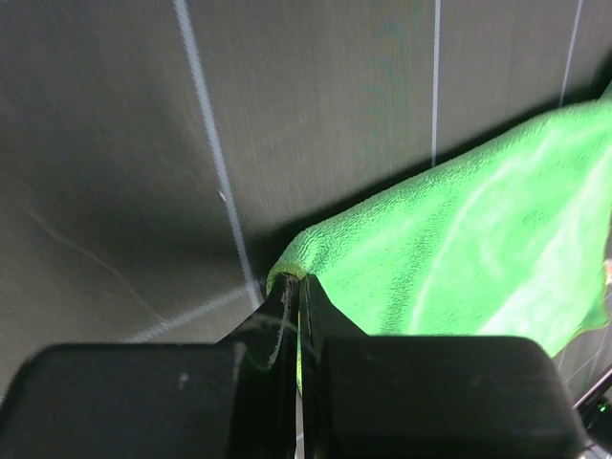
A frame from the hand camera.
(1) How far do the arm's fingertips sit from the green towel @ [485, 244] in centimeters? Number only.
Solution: 13.3
